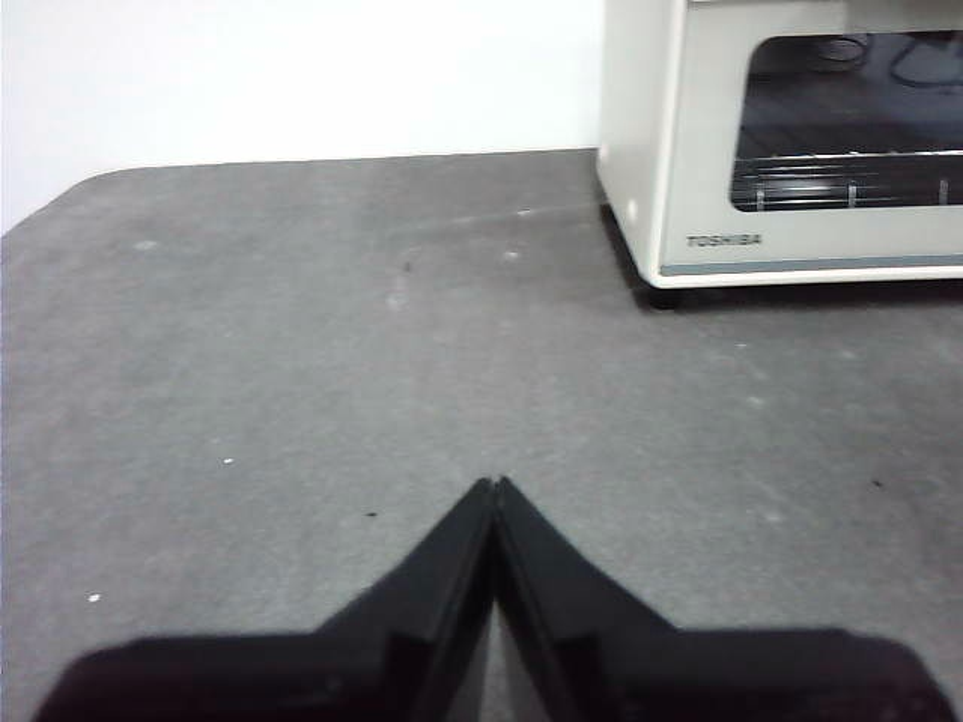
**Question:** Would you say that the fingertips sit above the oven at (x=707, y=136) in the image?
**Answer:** No.

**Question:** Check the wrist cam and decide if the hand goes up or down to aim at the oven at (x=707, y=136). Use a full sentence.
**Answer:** Judging by the wrist camera, the tool tip reaches alignment with the oven at (x=707, y=136) by moving up.

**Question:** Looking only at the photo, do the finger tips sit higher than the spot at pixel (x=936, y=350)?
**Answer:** No.

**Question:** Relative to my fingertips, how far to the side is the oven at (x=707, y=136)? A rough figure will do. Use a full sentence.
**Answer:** I need to move sideways to line up with the oven at (x=707, y=136), and the move is 11cm right.

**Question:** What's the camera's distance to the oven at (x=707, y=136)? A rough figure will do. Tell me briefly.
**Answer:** The oven at (x=707, y=136) appears at a camera distance of 35cm.

